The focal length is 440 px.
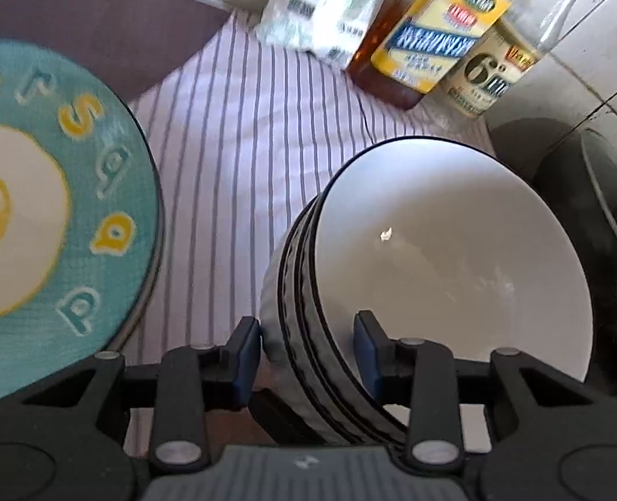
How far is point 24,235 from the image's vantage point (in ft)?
0.570

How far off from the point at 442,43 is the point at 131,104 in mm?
269

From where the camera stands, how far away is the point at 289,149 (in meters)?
0.319

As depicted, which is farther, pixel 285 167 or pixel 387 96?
pixel 387 96

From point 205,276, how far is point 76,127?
11.0 centimetres

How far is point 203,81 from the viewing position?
1.011 ft

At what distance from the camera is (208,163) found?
0.277 m

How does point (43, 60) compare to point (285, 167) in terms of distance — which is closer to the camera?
point (43, 60)

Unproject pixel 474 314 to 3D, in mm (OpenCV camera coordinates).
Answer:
(74, 29, 184)

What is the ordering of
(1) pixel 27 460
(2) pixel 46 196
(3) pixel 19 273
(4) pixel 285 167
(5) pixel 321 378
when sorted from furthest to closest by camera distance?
(4) pixel 285 167
(2) pixel 46 196
(3) pixel 19 273
(5) pixel 321 378
(1) pixel 27 460

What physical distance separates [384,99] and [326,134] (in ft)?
0.334

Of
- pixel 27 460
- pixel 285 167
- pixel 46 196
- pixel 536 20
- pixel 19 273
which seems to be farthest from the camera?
pixel 536 20

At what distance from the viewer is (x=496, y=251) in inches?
7.22

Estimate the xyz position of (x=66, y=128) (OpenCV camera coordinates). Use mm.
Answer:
(-130, -64, 203)

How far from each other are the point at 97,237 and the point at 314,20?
0.266m

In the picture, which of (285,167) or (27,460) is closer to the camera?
(27,460)

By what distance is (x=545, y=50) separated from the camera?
1.168 feet

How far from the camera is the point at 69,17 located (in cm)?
27.1

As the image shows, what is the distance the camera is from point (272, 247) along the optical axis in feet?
0.897

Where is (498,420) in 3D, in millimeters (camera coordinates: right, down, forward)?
(40, 36, 81)

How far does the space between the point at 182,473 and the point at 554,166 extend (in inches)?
19.85

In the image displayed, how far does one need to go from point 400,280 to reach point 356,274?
0.022 m

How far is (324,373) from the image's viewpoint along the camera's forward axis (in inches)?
4.88
